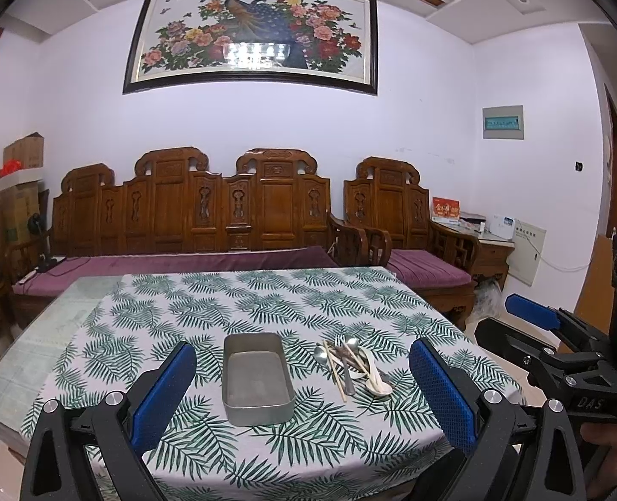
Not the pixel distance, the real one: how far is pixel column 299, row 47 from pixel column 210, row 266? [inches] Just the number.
62.2
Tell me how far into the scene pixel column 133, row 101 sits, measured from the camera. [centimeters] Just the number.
129.9
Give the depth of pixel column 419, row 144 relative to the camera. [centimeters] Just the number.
181.7
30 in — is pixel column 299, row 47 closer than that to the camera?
No.
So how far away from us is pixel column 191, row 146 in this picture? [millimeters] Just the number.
1491
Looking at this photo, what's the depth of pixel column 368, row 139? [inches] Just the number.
68.4
